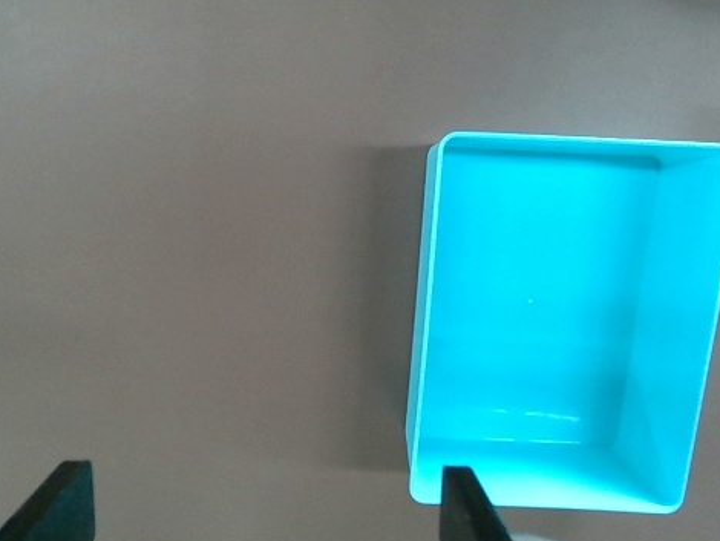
Prompt: Camera-to-pixel <633, 397> range, in inches?
Response: around 24.4 inches

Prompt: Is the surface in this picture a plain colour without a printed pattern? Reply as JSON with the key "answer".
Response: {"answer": "yes"}

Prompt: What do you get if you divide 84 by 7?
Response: It's 12

Prompt: Is distance camera to the empty turquoise bin seen at <576, 321> smaller than 10 inches? Yes or no?
Response: no

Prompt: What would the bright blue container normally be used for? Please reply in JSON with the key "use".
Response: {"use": "holding or storing small items"}

Prompt: Camera-to-brown counter seen at <126, 196> range, in inches?
Response: around 22.0 inches

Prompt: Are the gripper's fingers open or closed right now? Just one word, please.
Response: Open

Prompt: Find the real distance, not the image one, between pixel <435, 454> and pixel <383, 439>. Measure in inches.
Response: around 2.2 inches

